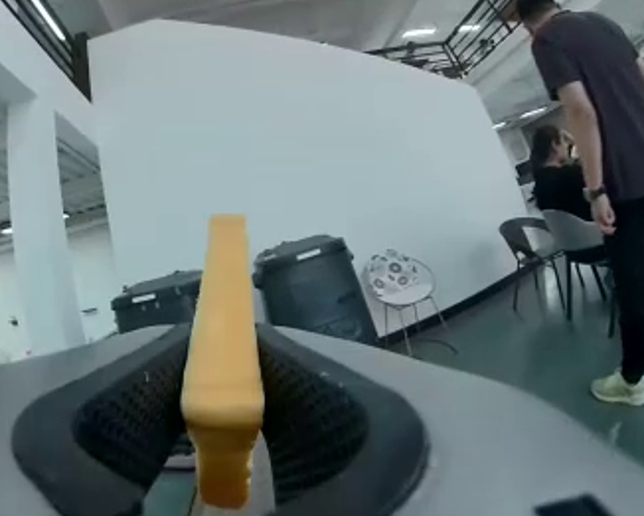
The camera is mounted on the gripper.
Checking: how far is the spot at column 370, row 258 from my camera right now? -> 2.60 m.
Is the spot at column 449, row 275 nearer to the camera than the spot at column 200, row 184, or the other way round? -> The spot at column 200, row 184.
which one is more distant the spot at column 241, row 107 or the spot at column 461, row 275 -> The spot at column 461, row 275.
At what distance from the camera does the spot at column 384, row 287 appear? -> 2.45 m.
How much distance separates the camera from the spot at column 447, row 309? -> 2.81 m.
